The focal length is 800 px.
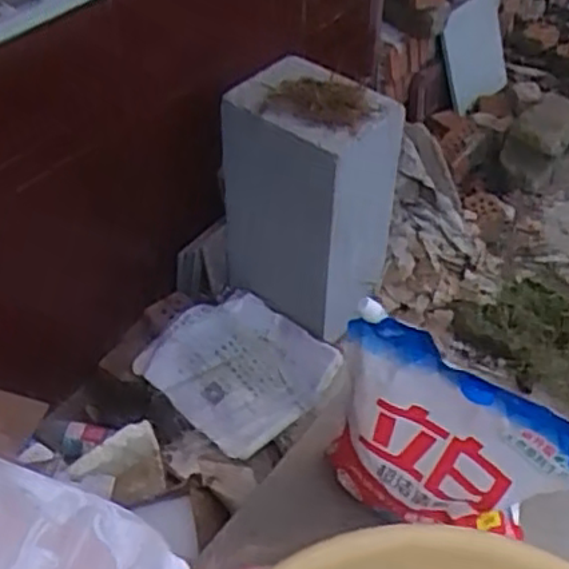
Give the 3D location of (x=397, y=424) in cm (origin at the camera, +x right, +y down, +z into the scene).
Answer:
(14.6, 18.1, 102.3)

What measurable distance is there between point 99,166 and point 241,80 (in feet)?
1.133

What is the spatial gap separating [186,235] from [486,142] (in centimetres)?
99.9

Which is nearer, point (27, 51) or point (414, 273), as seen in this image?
point (27, 51)

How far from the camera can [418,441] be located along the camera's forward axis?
3.337ft

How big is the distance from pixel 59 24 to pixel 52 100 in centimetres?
15.9

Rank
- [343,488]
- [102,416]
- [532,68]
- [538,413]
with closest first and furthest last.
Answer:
1. [538,413]
2. [343,488]
3. [102,416]
4. [532,68]

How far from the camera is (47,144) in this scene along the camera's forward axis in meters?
1.581

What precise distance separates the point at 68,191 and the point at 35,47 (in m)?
0.375

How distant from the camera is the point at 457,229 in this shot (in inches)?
78.98

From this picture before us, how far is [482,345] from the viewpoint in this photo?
6.304 feet

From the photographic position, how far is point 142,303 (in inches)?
71.23

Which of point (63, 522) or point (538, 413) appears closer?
point (63, 522)

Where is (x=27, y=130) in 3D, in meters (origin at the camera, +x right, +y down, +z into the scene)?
(-0.496, -0.297, 1.564)

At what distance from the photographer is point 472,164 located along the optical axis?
2247 millimetres

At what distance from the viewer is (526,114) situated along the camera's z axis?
2.300 meters

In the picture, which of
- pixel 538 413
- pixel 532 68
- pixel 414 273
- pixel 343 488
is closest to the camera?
pixel 538 413

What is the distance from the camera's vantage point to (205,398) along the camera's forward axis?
173.9 cm

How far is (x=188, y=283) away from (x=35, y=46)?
2.028 feet

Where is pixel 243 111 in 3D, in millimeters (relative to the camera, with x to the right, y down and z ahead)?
(-78, -332, 1543)

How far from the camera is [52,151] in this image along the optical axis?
1.590m

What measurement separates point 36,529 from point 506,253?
182.7 centimetres

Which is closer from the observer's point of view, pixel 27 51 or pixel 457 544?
pixel 457 544
